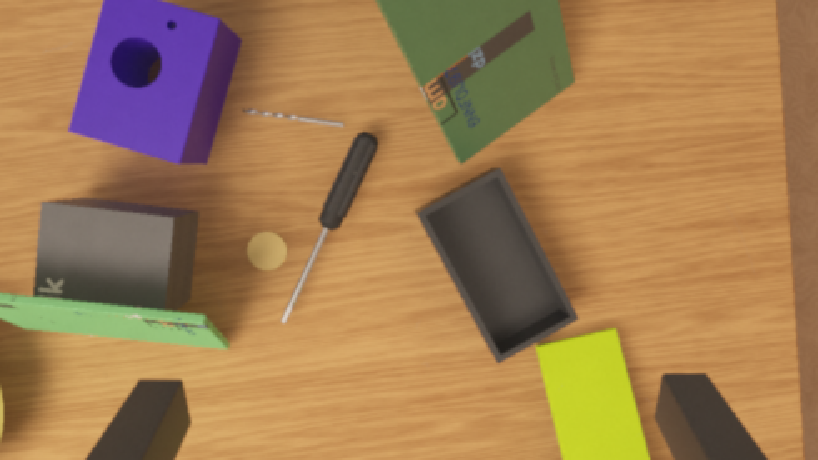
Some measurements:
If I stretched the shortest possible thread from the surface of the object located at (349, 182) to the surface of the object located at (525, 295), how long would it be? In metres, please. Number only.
0.03
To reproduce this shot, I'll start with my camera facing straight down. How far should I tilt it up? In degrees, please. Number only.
7
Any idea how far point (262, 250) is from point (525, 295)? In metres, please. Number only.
0.16
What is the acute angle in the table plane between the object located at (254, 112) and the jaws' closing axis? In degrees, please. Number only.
9
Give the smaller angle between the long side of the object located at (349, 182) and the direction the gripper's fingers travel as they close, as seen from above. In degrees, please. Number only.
64
